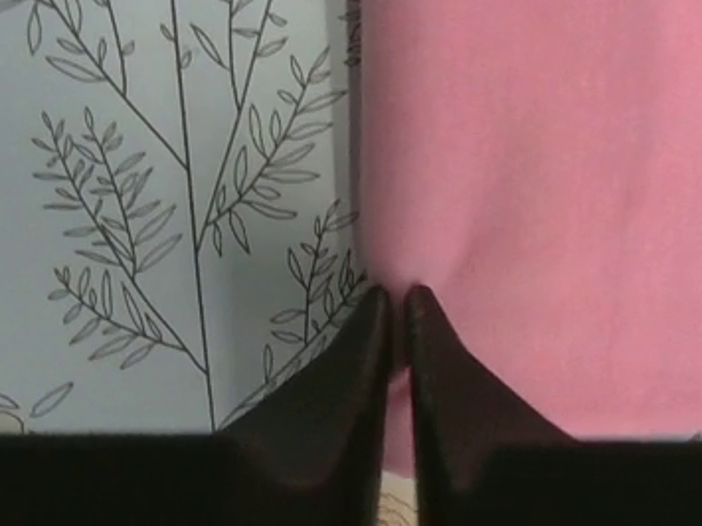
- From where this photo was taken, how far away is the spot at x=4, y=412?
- approx. 148 mm
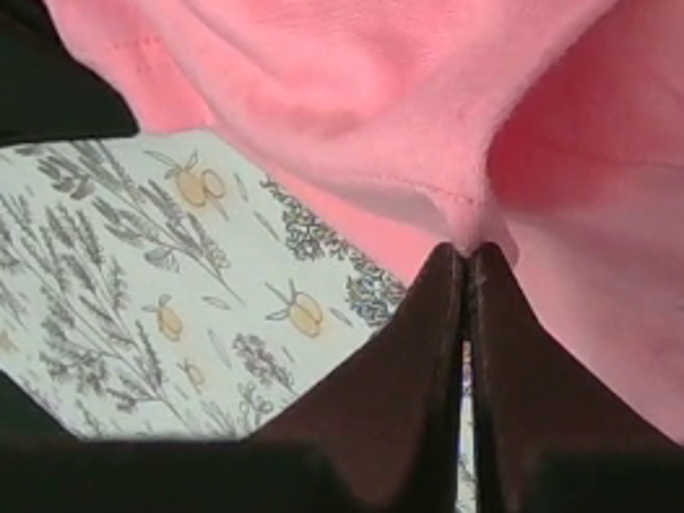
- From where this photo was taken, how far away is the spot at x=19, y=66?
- approx. 249 mm
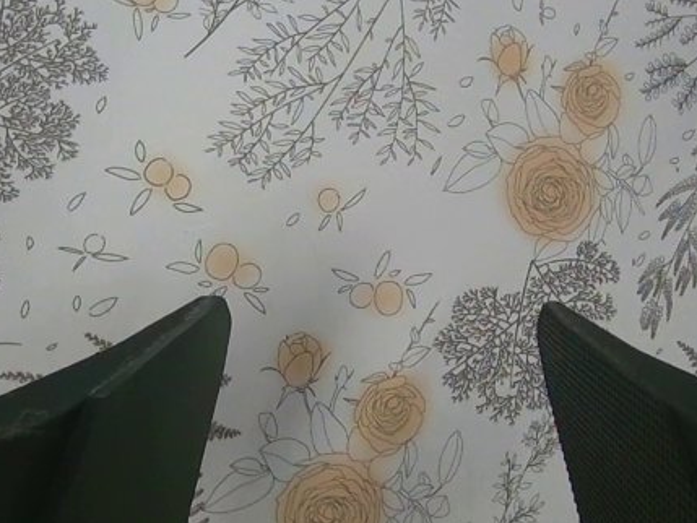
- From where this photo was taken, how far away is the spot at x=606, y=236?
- approx. 252 mm
